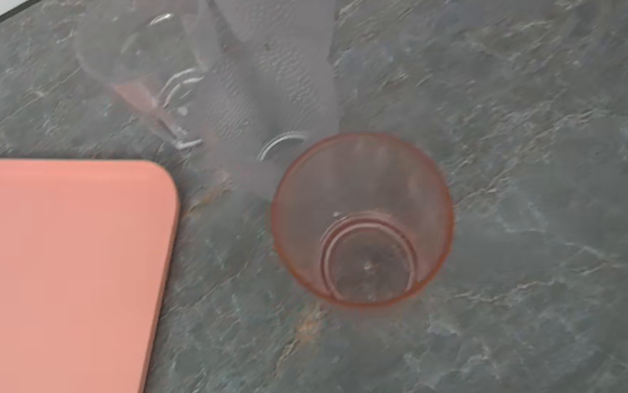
Could you work out the distance between pixel [409, 302] and pixel [589, 259] in cm? Answer in JSON.
Answer: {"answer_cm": 8.6}
Could you work out the distance between pixel [144, 215] and pixel [405, 119] in cm? Answer in JSON.
Answer: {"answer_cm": 17.9}
Could you work out the distance between pixel [156, 151] and pixel [610, 63] in cm? Answer in JSON.
Answer: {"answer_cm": 28.1}
ok so pixel [156, 151] and pixel [589, 259], which one is further away from the camera in this shot
Answer in JSON.
Answer: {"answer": "pixel [156, 151]"}
Which one's further back, pixel [352, 96] or pixel [409, 302]? Answer in JSON.
Answer: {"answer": "pixel [352, 96]"}
What's the camera depth reading for pixel [144, 215] in cm? Answer in JSON.
Answer: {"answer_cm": 31.6}
What's the range from the camera to pixel [405, 119] in cm? Answer in JSON.
Answer: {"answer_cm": 31.7}
